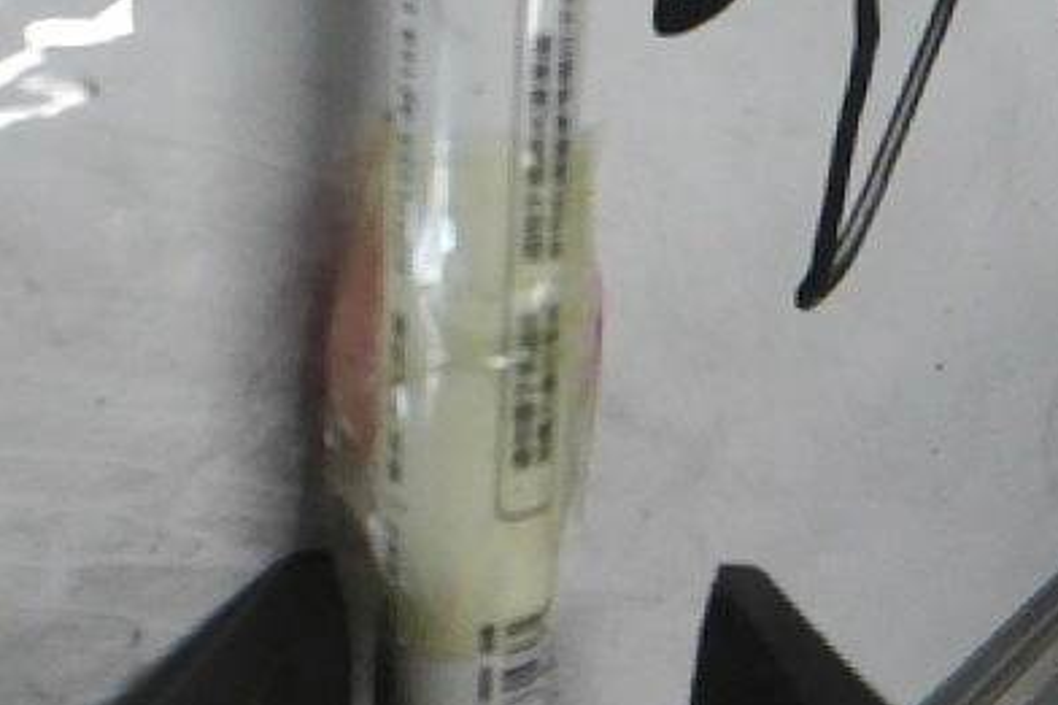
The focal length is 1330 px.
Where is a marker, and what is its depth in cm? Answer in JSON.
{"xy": [489, 341], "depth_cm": 10.5}
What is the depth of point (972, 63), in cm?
17.6
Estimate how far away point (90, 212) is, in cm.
11.0
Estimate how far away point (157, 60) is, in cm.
11.1
